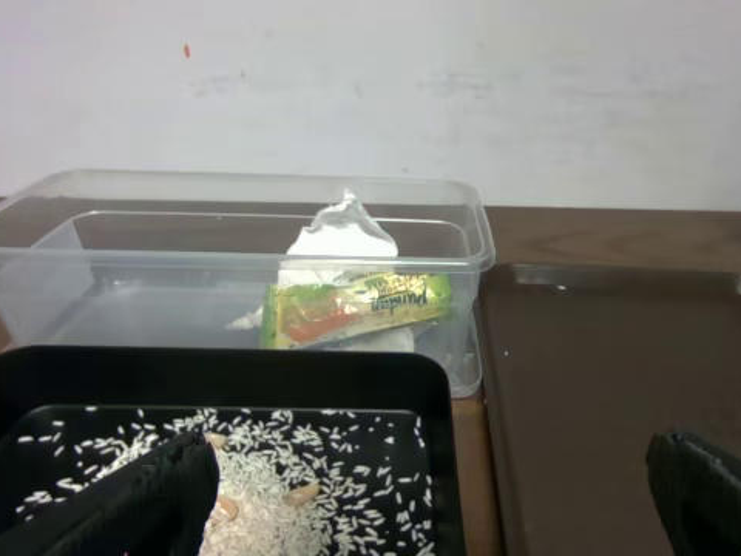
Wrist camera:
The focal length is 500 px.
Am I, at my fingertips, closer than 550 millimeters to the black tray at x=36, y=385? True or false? True
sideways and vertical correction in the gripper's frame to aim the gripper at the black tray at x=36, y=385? 242 millimeters to the left / 121 millimeters down
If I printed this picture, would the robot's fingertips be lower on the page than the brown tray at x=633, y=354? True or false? True
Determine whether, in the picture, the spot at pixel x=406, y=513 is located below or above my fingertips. Below
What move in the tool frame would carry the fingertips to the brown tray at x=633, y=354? 158 millimeters to the right / 150 millimeters down / 252 millimeters forward
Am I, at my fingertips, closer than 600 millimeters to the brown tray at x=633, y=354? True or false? True
